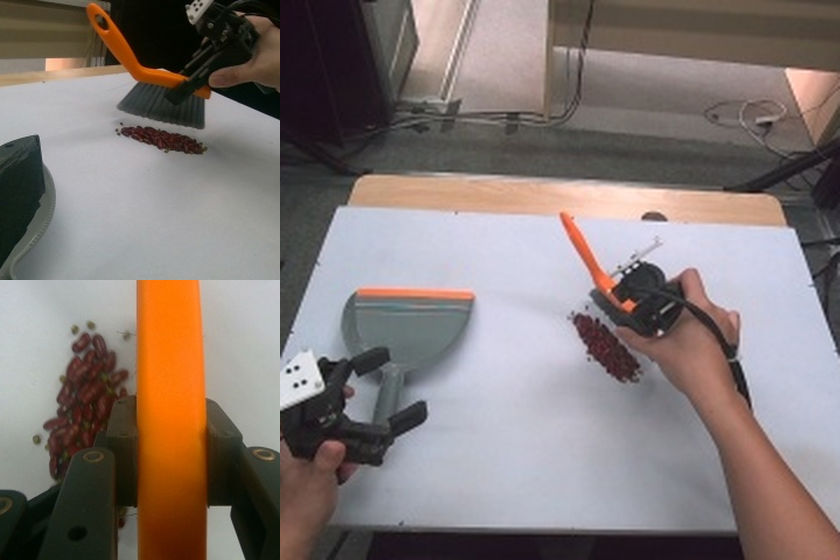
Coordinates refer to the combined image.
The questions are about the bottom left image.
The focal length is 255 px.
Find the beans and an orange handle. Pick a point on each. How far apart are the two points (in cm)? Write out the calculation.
Beans: at (81, 403), depth: about 15.7 cm
Orange handle: at (170, 367), depth: about 6.9 cm
Difference in the image plane: about 4.7 cm
Depth difference = 15.7 - 6.9 = 8.8 cm
Distance = sqrt(difference in the image plane^2 + depth difference^2) = sqrt(4.7^2 + 8.8^2) = 10.0 cm
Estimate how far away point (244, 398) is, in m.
0.182
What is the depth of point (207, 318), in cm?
18.5
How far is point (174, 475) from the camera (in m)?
0.070
